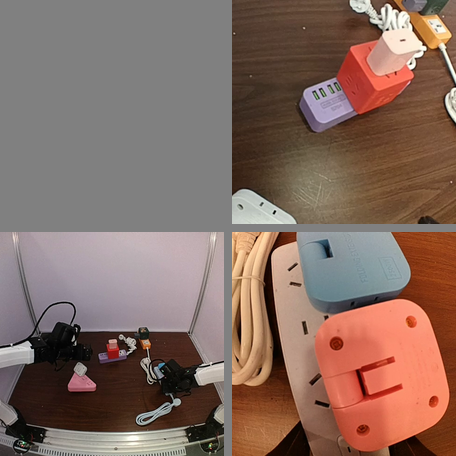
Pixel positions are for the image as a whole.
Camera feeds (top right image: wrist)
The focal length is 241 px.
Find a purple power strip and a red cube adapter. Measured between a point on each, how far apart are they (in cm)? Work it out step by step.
Purple power strip: at (326, 104), depth ≈ 28.7 cm
Red cube adapter: at (374, 78), depth ≈ 24.3 cm
Offset in the image plane ≈ 5.5 cm
Depth offset = 28.7 - 24.3 = 4.4 cm
Straight-line distance = √(offset in the image plane² + depth offset²) = √(5.5² + 4.4²) = 7.0 cm
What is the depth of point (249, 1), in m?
0.381
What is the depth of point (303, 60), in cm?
34.7
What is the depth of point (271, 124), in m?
0.297
